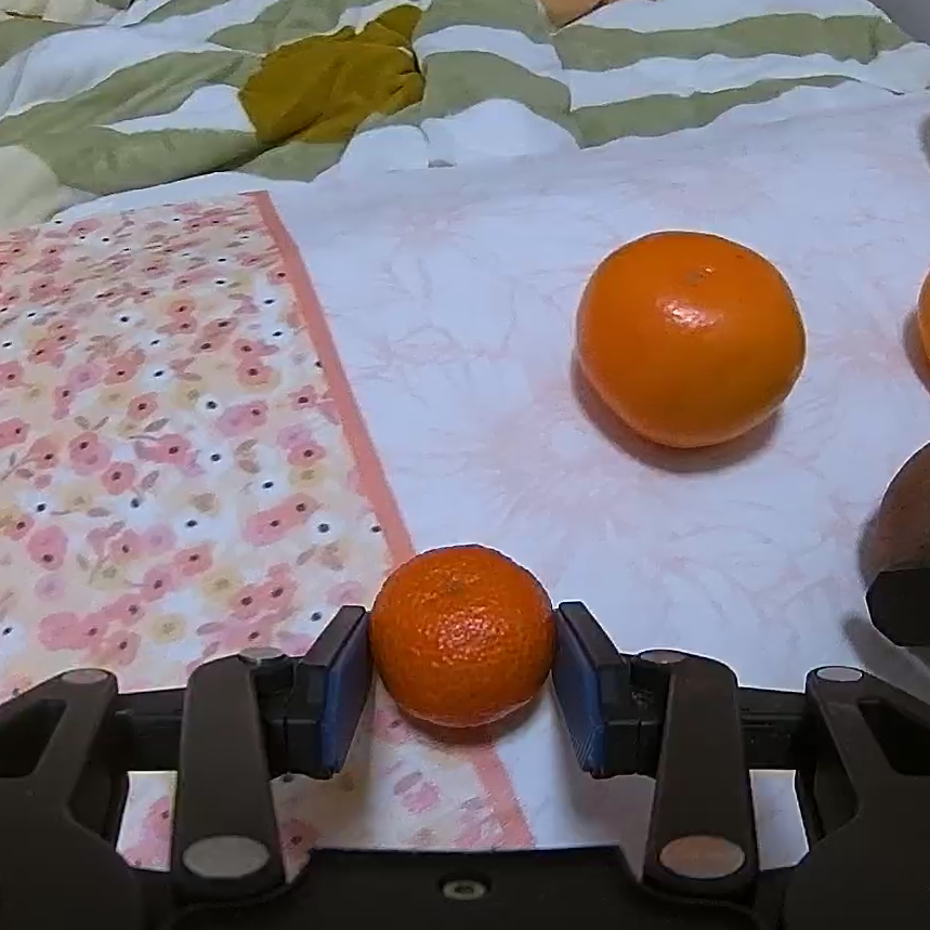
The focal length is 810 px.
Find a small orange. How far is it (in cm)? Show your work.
Pixel: (460, 627)
Edges: (461, 546), (461, 727)
Size in pixels = 727 - 546 = 181 px
True size ~ 3.4 cm
Distance = focal length * true size / size in pixels = 810 * 3.4 / 181 = 15.2 cm
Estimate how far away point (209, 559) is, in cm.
18.4
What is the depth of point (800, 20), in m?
0.748
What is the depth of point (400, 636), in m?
0.141
